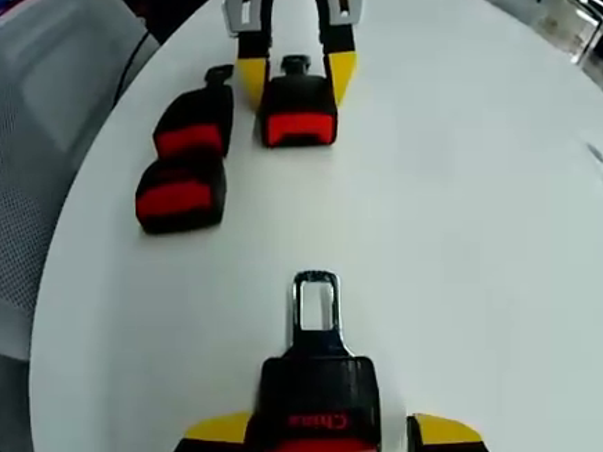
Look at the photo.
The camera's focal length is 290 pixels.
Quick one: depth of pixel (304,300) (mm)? 148
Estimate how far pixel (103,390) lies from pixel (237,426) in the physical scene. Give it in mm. 104
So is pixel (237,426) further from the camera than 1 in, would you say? yes
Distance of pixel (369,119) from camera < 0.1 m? no
